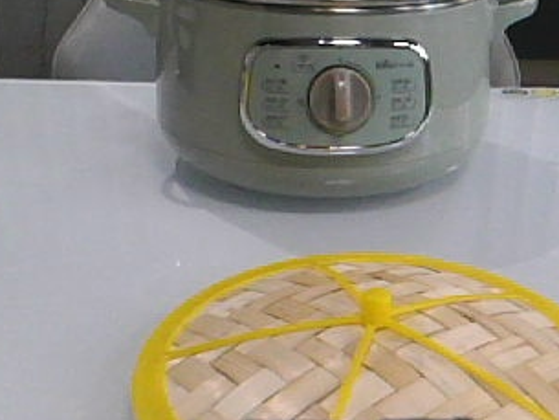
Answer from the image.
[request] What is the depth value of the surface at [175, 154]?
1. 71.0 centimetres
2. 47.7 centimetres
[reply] 1
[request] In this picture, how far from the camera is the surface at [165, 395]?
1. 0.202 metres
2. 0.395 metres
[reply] 2
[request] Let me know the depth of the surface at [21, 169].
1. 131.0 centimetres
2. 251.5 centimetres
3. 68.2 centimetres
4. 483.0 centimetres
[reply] 3
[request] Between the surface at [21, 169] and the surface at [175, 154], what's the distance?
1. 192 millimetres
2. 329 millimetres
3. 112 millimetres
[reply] 3
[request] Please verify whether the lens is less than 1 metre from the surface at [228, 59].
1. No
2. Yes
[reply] 2
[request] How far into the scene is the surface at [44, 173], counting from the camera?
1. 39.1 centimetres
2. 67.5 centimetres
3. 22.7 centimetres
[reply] 2
